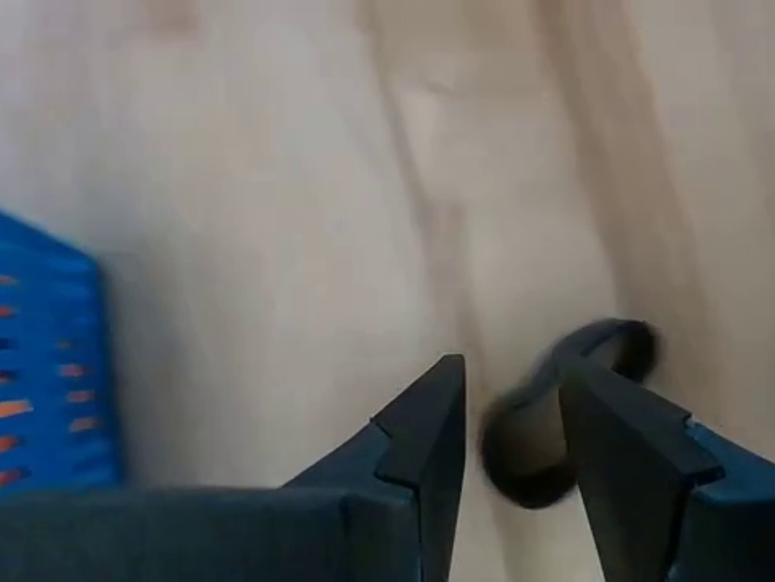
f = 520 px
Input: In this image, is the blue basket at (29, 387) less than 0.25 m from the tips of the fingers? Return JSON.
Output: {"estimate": true}
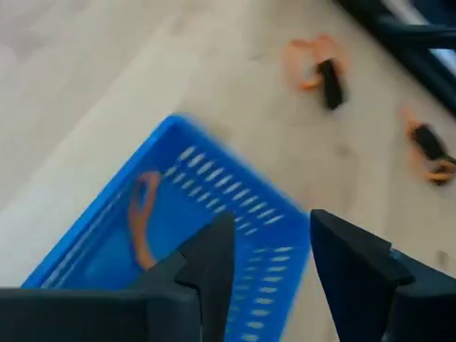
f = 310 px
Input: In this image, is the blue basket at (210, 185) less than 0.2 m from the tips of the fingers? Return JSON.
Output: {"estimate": true}
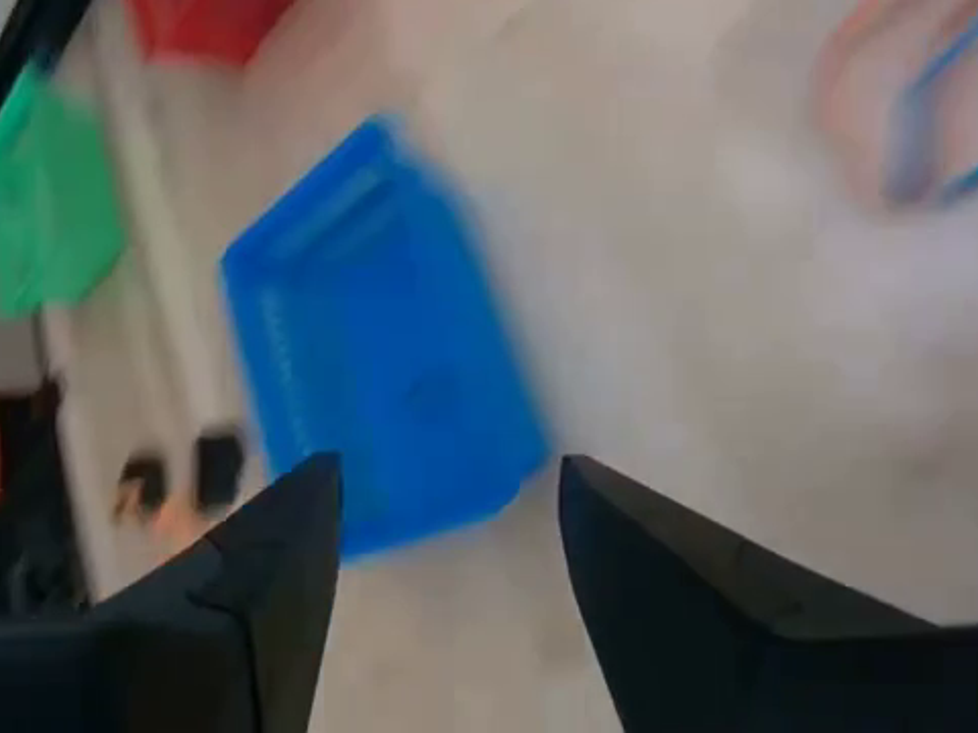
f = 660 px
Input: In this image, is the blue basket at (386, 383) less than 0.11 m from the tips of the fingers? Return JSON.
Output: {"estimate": false}
